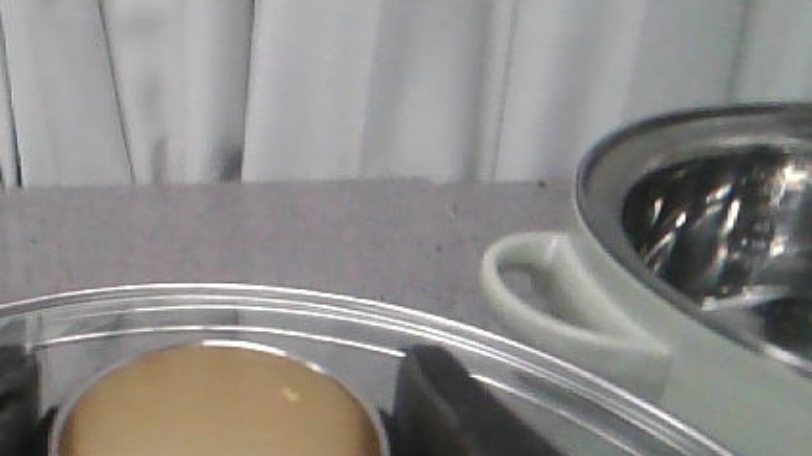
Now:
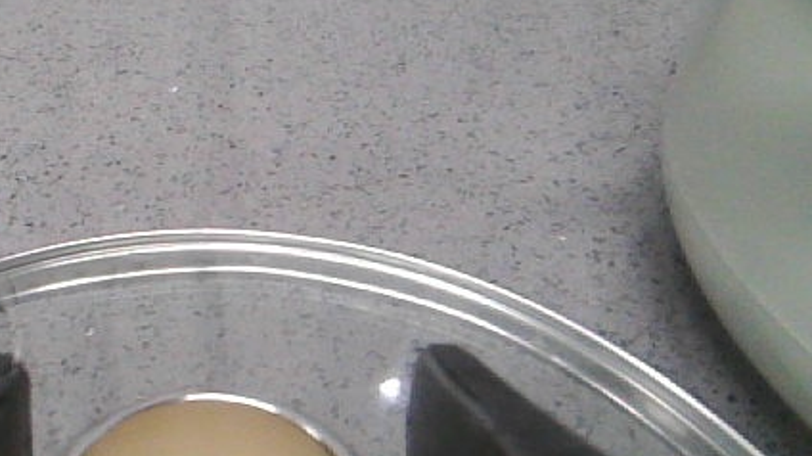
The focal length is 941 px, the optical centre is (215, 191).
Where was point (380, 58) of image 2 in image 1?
hidden
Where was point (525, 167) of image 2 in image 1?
hidden
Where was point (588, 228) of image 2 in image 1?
hidden
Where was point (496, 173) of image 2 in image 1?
hidden
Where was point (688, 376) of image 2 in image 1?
out of view
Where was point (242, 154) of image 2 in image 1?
hidden
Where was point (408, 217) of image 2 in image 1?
hidden
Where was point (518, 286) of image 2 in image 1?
out of view
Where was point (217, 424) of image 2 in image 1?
moved
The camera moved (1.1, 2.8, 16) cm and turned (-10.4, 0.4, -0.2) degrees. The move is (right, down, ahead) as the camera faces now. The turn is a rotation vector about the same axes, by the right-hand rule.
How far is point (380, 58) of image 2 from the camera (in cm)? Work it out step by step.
Match in image 1: hidden, so can't triangulate
Depth ≈ 34.6 cm
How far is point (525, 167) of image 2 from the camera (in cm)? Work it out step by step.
Match in image 1: hidden, so can't triangulate
Depth ≈ 28.9 cm
